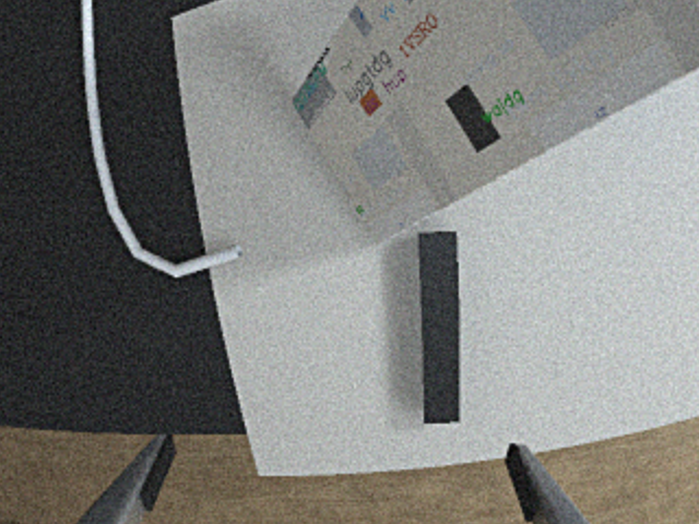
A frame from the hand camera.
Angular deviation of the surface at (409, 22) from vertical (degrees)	41
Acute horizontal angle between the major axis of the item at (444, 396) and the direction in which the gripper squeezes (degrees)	85
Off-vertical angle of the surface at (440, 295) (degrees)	90
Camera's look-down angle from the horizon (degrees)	78
